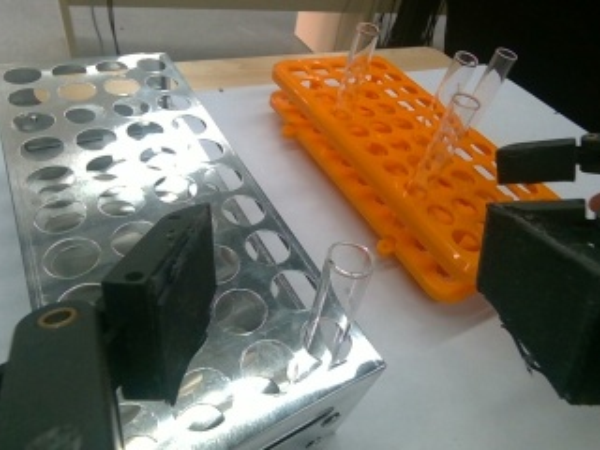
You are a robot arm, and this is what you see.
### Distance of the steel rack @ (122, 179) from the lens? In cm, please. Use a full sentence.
In this image, the depth of the steel rack @ (122, 179) is roughly 18.2 cm.

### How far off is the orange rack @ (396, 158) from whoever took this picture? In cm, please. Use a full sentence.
From the lens, the orange rack @ (396, 158) is about 27.8 cm away.

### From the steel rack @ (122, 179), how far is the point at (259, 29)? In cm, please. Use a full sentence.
distance from the steel rack @ (122, 179) to the point at (259, 29) is roughly 236.6 cm

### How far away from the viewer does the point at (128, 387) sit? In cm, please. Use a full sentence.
The point at (128, 387) has a depth from the camera of 7.2 cm.

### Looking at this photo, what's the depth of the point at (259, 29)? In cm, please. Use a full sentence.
Measured from the camera, the point at (259, 29) is 228.0 cm away.

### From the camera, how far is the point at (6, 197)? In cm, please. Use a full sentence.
The camera's distance to the point at (6, 197) comes out to 25.6 cm.

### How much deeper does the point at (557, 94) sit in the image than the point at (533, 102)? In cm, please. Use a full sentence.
Behind the point at (533, 102), at a greater camera distance, sits the point at (557, 94), by 56.2 cm.

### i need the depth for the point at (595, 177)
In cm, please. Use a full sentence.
Looking through the camera, the point at (595, 177) is about 40.8 cm away.

